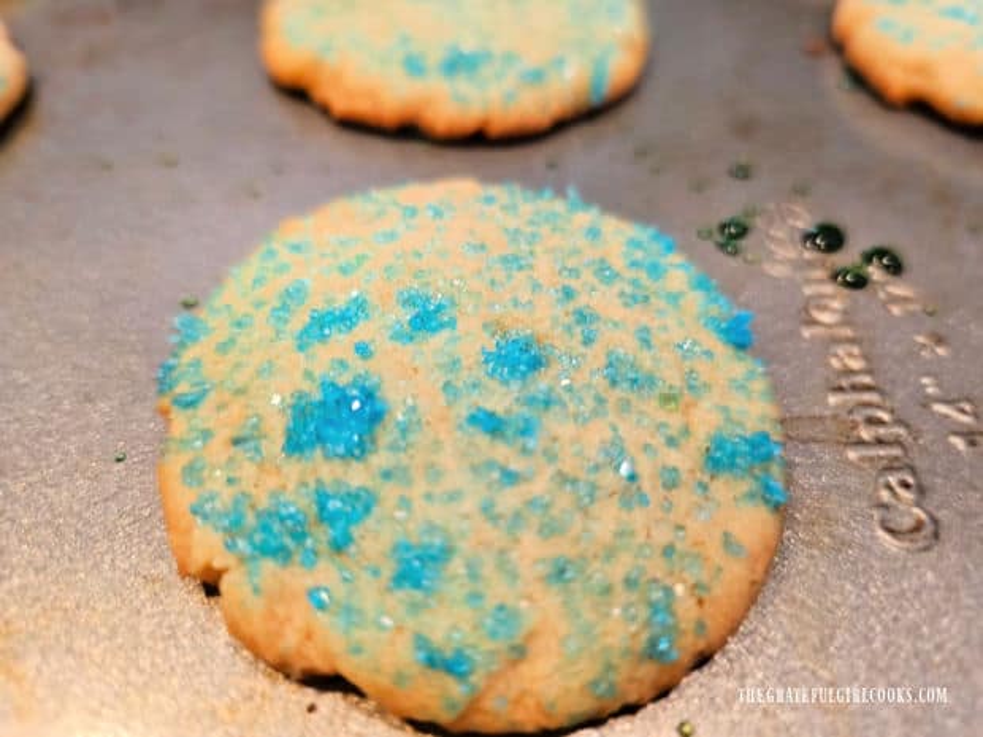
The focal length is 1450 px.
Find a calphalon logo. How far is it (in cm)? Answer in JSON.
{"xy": [864, 385], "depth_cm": 16.8}
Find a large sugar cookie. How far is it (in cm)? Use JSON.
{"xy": [474, 457], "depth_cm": 14.8}
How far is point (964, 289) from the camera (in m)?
0.179
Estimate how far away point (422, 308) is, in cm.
15.9
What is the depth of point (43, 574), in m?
0.152
